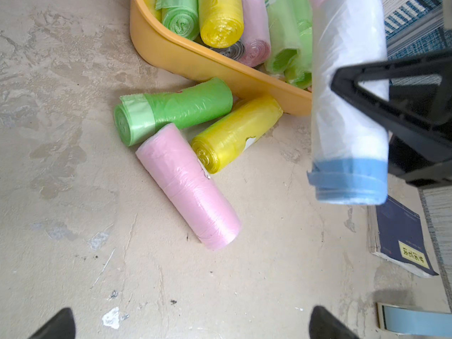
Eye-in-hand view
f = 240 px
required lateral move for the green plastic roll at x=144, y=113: left
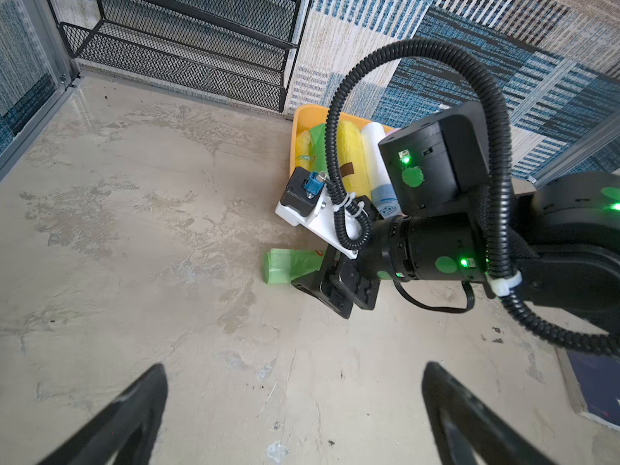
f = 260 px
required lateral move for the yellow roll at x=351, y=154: right
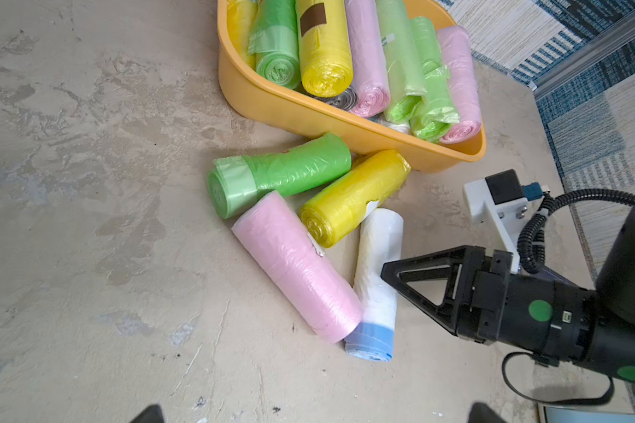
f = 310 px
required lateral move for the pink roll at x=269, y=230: left
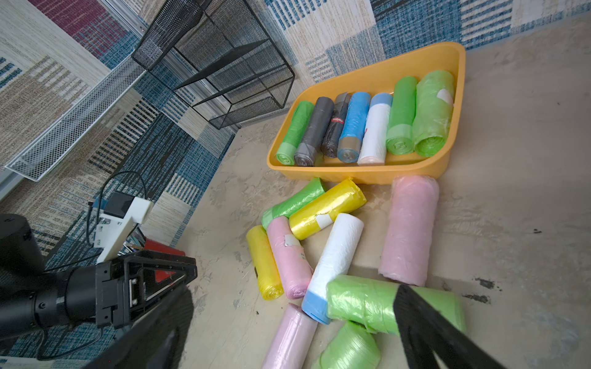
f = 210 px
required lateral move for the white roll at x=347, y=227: right
